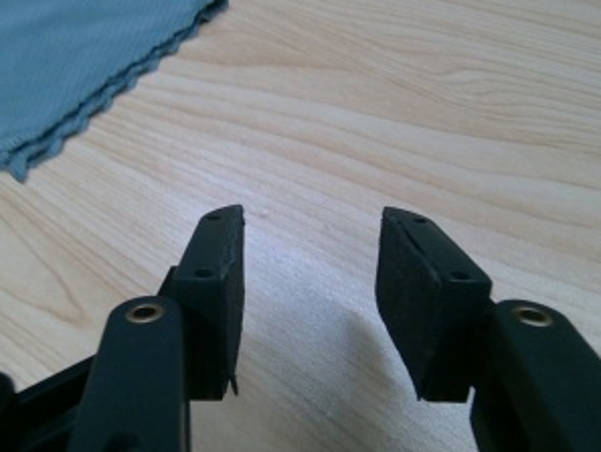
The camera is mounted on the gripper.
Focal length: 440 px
From the camera, the cloth at (19,55) is more distant than pixel (496,226) by 46 mm.
From the camera, pixel (523,108) is more distant than pixel (571,313) by 45 mm.
From the camera, pixel (223,19) is more distant than pixel (278,276) by 73 mm.
Pixel (17,169) lies at roughly 147 mm from the camera.
